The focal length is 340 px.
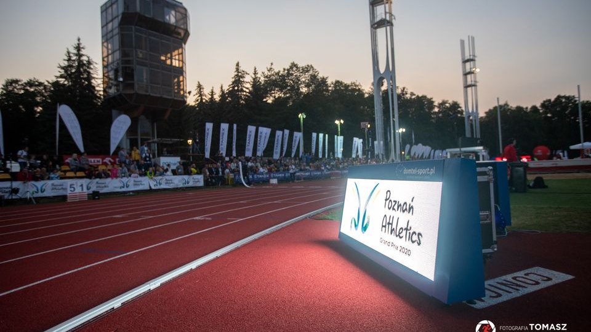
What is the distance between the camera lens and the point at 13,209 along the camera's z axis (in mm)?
14609

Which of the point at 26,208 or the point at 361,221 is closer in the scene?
the point at 361,221

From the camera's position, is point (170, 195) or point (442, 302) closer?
point (442, 302)

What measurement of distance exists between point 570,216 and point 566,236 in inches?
91.3

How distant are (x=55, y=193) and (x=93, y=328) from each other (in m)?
18.5

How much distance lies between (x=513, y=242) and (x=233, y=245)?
476 centimetres

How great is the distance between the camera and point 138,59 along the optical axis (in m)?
34.2

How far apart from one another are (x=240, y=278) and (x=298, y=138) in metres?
34.5

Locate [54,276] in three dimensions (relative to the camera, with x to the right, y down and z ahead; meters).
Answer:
(-3.41, 1.57, 4.74)

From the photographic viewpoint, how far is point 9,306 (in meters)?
3.73

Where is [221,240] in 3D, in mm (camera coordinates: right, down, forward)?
(-1482, 1494, 6750)

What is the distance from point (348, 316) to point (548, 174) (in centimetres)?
2863

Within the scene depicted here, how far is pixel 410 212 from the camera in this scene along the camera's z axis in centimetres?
371

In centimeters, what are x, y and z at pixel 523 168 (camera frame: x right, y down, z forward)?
(856, 8, 1258)

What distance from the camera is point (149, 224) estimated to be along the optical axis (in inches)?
354

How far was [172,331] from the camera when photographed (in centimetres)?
301

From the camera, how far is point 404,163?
402 cm

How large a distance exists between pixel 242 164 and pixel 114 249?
852 inches

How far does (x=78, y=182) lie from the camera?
61.3 feet

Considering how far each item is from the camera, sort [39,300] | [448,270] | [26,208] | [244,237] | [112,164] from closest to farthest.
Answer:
[448,270]
[39,300]
[244,237]
[26,208]
[112,164]

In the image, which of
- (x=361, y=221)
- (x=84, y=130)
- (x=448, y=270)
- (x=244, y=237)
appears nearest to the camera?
(x=448, y=270)

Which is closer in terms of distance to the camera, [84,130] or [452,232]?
[452,232]

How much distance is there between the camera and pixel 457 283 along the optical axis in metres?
3.02
